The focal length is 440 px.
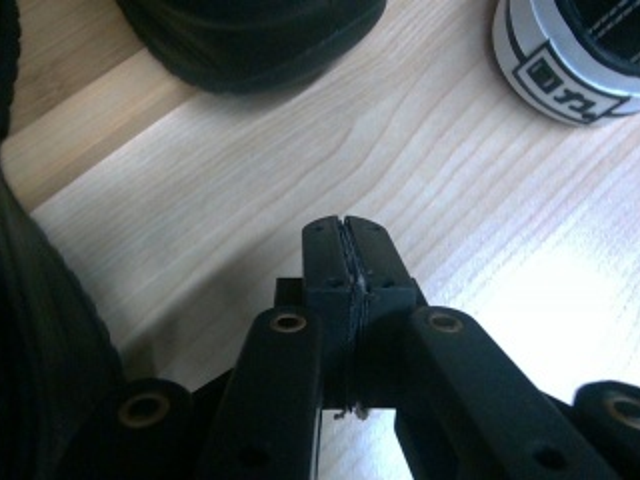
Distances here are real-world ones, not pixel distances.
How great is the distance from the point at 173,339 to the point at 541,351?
11.8cm

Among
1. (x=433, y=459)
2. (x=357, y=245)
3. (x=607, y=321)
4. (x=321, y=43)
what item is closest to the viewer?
(x=433, y=459)

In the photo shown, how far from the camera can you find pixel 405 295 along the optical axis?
8.0cm

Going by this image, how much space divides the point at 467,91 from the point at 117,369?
0.514 ft

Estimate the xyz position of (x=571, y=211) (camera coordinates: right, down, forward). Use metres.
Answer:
(0.088, -0.010, 0.157)

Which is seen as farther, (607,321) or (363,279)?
(607,321)

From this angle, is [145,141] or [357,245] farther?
[145,141]

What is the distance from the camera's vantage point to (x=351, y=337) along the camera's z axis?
83 millimetres

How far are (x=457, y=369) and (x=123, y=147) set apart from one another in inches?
5.35

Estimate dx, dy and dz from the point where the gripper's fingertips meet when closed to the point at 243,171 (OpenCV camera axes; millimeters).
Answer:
(-31, -32, 38)

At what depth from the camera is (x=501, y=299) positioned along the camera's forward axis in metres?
0.147

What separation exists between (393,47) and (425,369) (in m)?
0.139

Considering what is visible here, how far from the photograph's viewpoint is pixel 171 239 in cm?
14.4

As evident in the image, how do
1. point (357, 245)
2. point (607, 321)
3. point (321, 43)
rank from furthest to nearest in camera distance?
point (607, 321)
point (321, 43)
point (357, 245)

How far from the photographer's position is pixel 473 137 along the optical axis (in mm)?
162

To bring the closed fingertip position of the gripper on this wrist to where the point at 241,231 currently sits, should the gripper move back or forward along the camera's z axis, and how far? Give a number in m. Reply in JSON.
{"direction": "forward", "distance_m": 0.032}

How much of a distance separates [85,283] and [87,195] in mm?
31

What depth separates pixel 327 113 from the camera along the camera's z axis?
16.0 cm

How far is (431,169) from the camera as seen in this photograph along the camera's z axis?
15.7 centimetres

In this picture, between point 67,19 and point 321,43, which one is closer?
point 321,43

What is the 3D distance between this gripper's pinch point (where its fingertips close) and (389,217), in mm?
45

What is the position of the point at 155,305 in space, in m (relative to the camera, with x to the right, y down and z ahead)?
(-0.053, 0.021, 0.138)

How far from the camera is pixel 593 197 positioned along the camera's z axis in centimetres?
15.9

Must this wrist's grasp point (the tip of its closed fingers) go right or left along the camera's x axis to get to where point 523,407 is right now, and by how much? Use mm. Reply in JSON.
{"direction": "right", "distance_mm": 21}

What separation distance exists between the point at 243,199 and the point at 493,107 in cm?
10.0

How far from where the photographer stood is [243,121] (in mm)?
157

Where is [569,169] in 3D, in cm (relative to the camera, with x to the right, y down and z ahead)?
(9.0, -2.6, 16.1)
